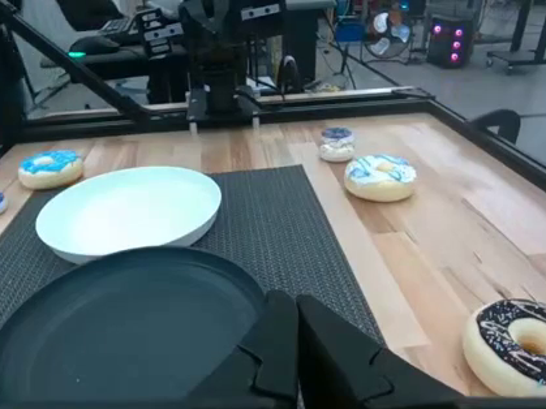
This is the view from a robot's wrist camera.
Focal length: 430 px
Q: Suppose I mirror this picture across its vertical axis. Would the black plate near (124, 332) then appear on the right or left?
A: right
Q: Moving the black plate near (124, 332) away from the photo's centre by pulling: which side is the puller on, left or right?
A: left
